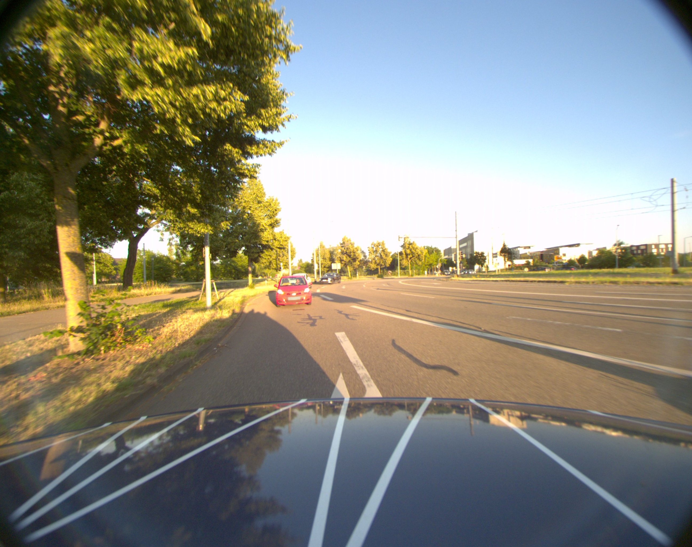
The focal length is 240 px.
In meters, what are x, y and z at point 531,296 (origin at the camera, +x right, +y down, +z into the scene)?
(8.71, 0.96, 11.50)

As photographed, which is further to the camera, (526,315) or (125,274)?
(125,274)

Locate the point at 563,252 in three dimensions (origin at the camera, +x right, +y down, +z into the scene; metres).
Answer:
(57.43, -6.34, 64.56)

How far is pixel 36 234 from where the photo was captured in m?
11.3

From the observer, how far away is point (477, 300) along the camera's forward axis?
1116 cm

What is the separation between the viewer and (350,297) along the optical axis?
14.9 meters

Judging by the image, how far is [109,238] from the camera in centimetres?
712

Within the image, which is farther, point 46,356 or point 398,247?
point 398,247

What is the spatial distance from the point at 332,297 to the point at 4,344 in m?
11.9

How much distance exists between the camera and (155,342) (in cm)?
606

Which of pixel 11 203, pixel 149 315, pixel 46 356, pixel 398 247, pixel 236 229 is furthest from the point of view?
pixel 398 247

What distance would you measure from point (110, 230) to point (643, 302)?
59.5 ft

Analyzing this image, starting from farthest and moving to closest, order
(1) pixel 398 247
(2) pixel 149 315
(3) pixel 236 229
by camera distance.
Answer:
1. (1) pixel 398 247
2. (3) pixel 236 229
3. (2) pixel 149 315

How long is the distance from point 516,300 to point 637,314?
11.9 ft

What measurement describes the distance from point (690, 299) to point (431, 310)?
30.3 ft

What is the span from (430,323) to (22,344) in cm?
1068

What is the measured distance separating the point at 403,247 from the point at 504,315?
58.5 m

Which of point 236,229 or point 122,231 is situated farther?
point 236,229

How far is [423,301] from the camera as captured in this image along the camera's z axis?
38.1ft

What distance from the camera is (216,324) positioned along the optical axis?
25.7ft

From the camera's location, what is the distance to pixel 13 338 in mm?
6857

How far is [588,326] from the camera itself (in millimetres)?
6096

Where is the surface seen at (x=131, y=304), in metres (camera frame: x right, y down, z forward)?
(-12.93, 1.68, 14.57)
